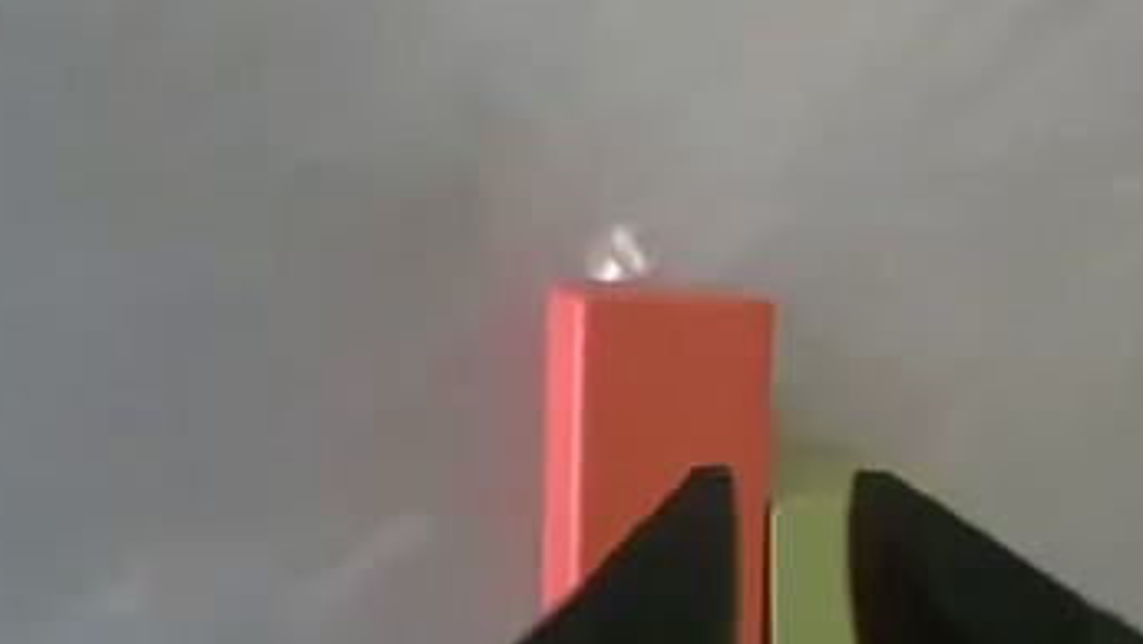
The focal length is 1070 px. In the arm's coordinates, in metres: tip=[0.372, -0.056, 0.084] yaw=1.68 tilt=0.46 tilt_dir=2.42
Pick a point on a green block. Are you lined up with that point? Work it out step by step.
Green block: pixel (811, 487)
Spot straight below the gripper: (662, 447)
Offset right in the image ≈ 0.025 m
Offset up in the image ≈ -0.009 m
Image right, in the arm's axes = (cos(yaw), sin(yaw)) = (cos(1.68), sin(1.68)) = (-0.109, 0.994)
Image up, in the arm's axes = (-sin(yaw), cos(yaw)) = (-0.994, -0.109)
Move = offset right · image right + offset up · image up = 0.025 · (-0.109, 0.994) + (-0.009) · (-0.994, -0.109) = (0.006, 0.026) m
Goal = tip + move = (0.372, -0.056) + (0.006, 0.026) = (0.378, -0.030) m
Length of the move = √(0.006² + 0.026²) = 0.027 m
Lined up (within 0.02 m)? 0.027 ≥ 0.02, so no
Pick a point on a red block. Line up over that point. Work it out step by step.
Red block: pixel (659, 368)
Spot straight below the gripper: (662, 447)
Offset right in the image ≈ -0.001 m
Offset up in the image ≈ 0.011 m
Image right, in the arm's axes = (cos(yaw), sin(yaw)) = (cos(1.68), sin(1.68)) = (-0.109, 0.994)
Image up, in the arm's axes = (-sin(yaw), cos(yaw)) = (-0.994, -0.109)
Move = offset right · image right + offset up · image up = -0.001 · (-0.109, 0.994) + 0.011 · (-0.994, -0.109) = (-0.011, -0.002) m
Goal = tip + move = (0.372, -0.056) + (-0.011, -0.002) = (0.361, -0.058) m
Length of the move = √((-0.011)² + (-0.002)²) = 0.011 m
Already lined up (within 0.02 m)? 0.011 < 0.02, so yes
